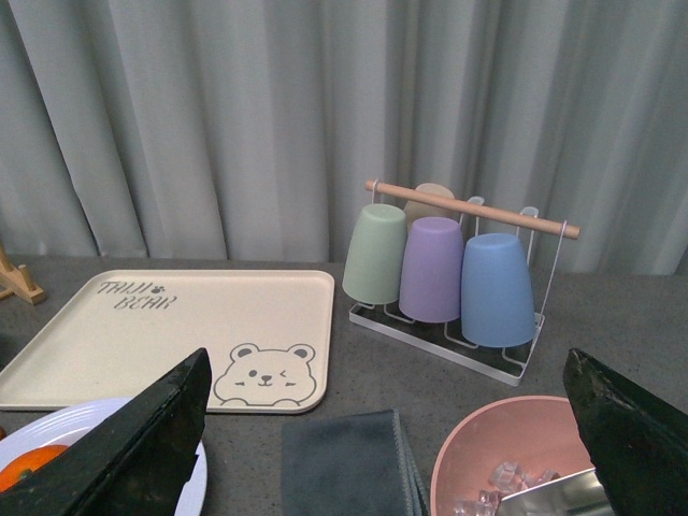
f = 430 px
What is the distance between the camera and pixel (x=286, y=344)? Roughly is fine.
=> The depth is 541 mm.
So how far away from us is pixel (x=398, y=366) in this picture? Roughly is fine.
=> 508 mm or so.
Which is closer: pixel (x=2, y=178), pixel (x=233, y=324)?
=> Pretty sure it's pixel (x=233, y=324).
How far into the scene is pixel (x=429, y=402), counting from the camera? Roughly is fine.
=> The depth is 459 mm.
